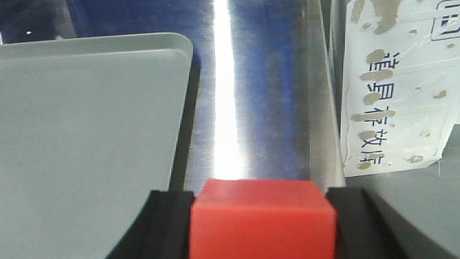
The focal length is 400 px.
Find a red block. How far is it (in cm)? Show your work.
Pixel: (262, 246)
Endpoints: (190, 247), (333, 247)
Size in the image = 333 - 190 = 143 px
Actual size ≈ 3.2 cm
Depth = focal length * actual size / size in the image = 400 * 3.2 / 143 = 9.0 cm
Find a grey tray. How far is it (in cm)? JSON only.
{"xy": [91, 106], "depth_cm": 38.2}
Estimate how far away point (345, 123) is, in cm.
101.6
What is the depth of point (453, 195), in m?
1.123
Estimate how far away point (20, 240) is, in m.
0.302
